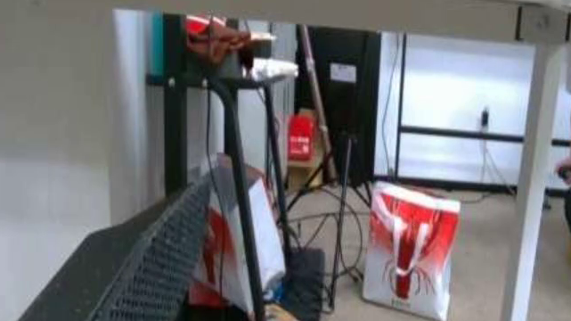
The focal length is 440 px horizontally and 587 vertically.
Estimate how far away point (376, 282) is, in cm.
149.1
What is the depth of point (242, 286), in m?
1.11
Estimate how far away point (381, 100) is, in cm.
291.3
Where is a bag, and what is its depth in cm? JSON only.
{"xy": [414, 224], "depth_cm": 141.3}
